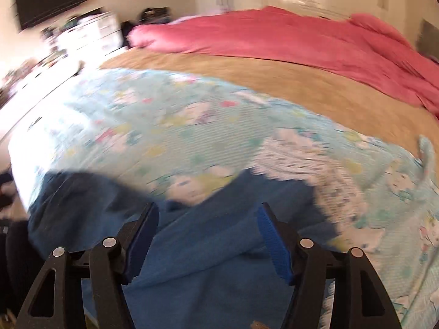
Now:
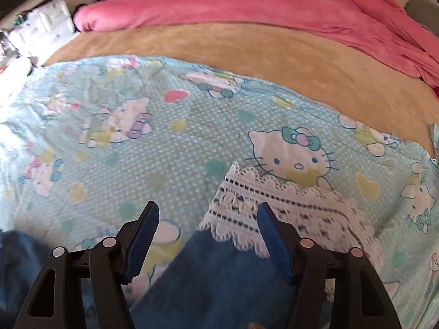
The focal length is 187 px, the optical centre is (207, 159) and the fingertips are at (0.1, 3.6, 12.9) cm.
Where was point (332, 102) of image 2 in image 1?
[332, 116]
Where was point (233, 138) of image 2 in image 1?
[266, 130]
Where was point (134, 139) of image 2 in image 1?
[201, 124]
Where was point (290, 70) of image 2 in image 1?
[305, 96]
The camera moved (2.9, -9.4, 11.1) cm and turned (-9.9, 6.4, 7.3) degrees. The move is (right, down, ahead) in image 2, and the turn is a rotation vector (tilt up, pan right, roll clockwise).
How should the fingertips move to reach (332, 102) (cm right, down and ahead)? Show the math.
In image 1: (332, 116)
Lens distortion: too large to triangulate
Depth ≈ 22.2 cm
Right of the camera ≈ 18.5 cm
Down from the camera ≈ -8.3 cm
Offset = (right, down, depth) - fingertips = (18.5, -8.3, 22.2) - (0.1, 3.6, 12.9) = (18.4, -11.9, 9.3) cm
Between the fingers? no
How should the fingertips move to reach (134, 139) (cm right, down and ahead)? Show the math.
In image 1: (201, 124)
Lens distortion: small
Corrected for the turn = (201, 124) rotated by (9.9, -6.4, -7.3) degrees = (172, 91)
Parallax in y = 91 - 139 = -48 px
Pixels from centre = 91 - 159 = -68 px
Depth = (focal length · move down - pixels from centre · move ahead) / parallax = (187 · (-9.4) - (-68) · 11.1) / (-48) = (-1757.8 - (-754.8)) / (-48) = -1003 / (-48) = 20.9 cm
Right of the camera ≈ -8.7 cm
Down from the camera ≈ -2.3 cm
Offset = (right, down, depth) - fingertips = (-8.7, -2.3, 20.9) - (0.1, 3.6, 12.9) = (-8.8, -5.9, 8.0) cm
Between the fingers? no
